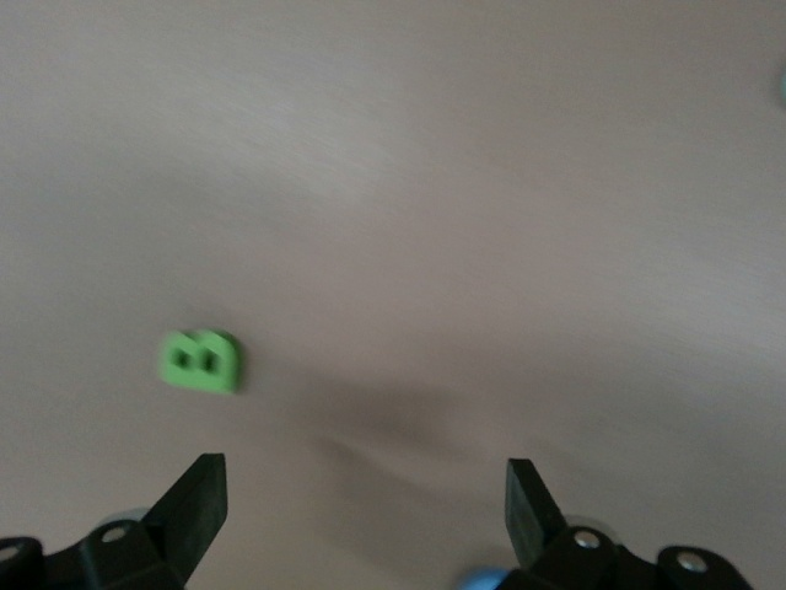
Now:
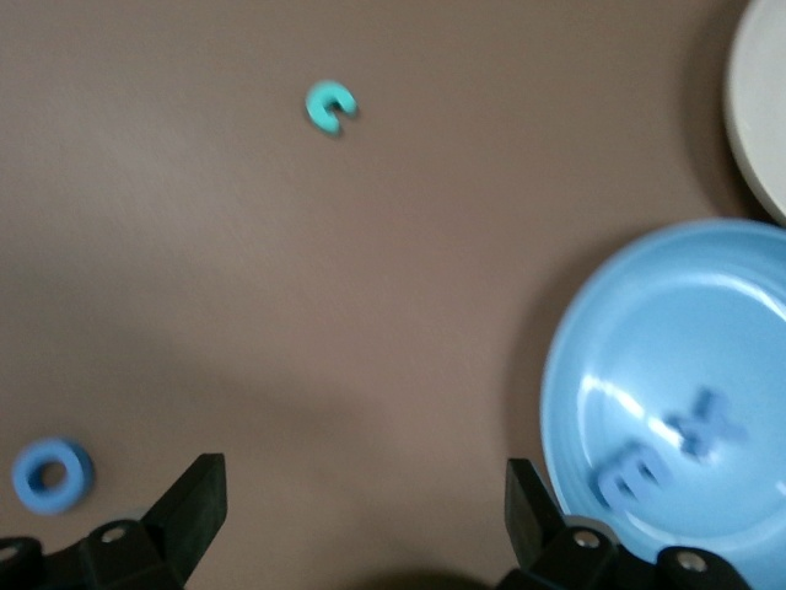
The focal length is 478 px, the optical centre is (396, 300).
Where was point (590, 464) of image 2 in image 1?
out of view
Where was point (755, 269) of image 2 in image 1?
out of view
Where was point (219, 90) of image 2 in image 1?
[640, 80]
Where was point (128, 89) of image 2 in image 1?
[506, 102]
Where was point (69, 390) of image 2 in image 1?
[495, 512]
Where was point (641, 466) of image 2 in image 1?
out of view
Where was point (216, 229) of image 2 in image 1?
[662, 290]
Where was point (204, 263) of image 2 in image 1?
[650, 340]
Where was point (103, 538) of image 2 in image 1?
on the gripper
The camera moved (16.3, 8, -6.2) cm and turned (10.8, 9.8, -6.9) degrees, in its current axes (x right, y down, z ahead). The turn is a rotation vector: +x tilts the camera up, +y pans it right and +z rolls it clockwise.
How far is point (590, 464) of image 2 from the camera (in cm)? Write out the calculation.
In image 1: out of view, so can't triangulate
Depth ≈ 24.4 cm
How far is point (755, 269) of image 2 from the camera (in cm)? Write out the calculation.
In image 1: out of view, so can't triangulate
Depth ≈ 25.3 cm
